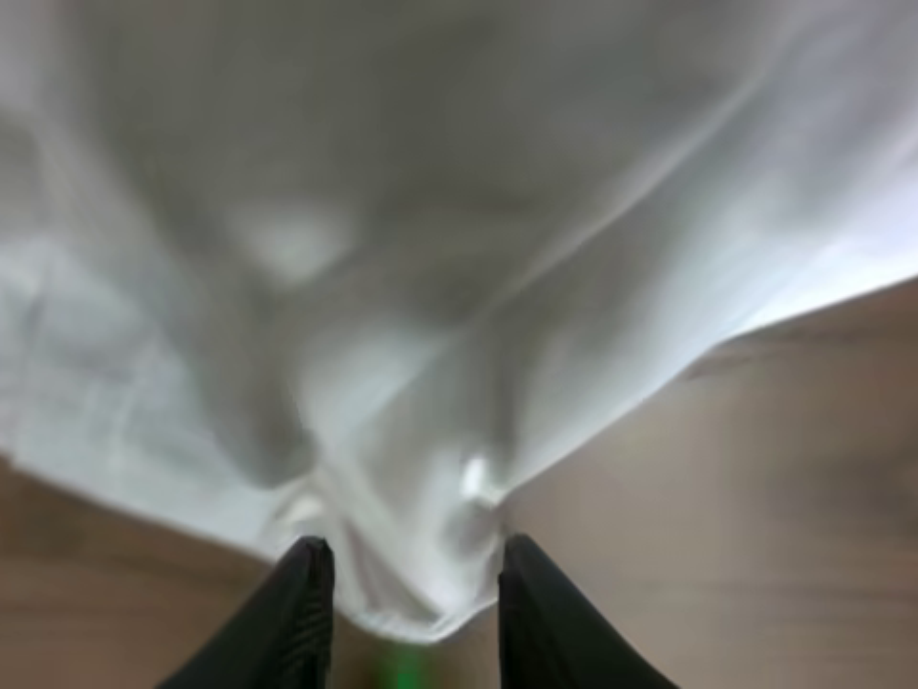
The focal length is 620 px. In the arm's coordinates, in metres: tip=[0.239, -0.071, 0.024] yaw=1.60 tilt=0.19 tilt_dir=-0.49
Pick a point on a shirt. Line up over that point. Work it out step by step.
Shirt: pixel (360, 286)
Where the gripper would land: (415, 412)
Error right in the image: about -0.010 m
Error up in the image: about 0.027 m
Image right, in the arm's axes = (cos(yaw), sin(yaw)) = (cos(1.60), sin(1.60)) = (-0.029, 1.000)
Image up, in the arm's axes = (-sin(yaw), cos(yaw)) = (-1.000, -0.029)
Move = error right * image right + error up * image up = -0.010 * (-0.029, 1.000) + 0.027 * (-1.000, -0.029) = (-0.027, -0.011) m
Target = tip + move = (0.239, -0.071) + (-0.027, -0.011) = (0.212, -0.082) m
Distance to move = sqrt((-0.027)^2 + (-0.011)^2) = 0.029 m
Lined up before the move (within 0.02 m)? 0.029 >= 0.02, so no
